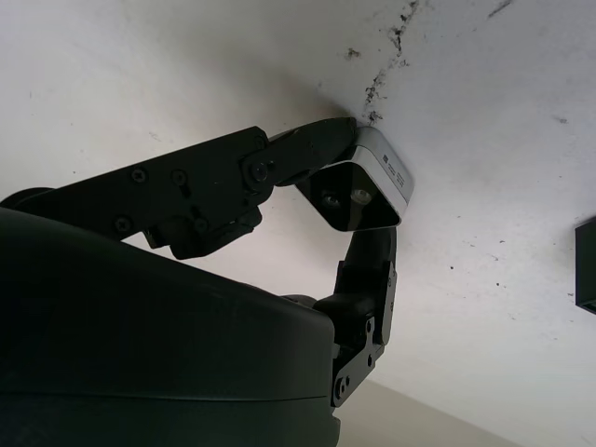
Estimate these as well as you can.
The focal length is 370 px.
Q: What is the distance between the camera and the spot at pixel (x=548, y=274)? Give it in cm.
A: 19.2
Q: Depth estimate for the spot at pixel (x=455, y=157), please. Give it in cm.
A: 15.2
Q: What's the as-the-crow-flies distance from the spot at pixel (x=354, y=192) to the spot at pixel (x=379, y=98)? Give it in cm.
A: 3.8
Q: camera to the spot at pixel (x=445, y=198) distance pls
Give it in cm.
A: 17.4
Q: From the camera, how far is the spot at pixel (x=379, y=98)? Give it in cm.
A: 14.3
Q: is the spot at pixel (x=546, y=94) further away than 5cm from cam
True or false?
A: True
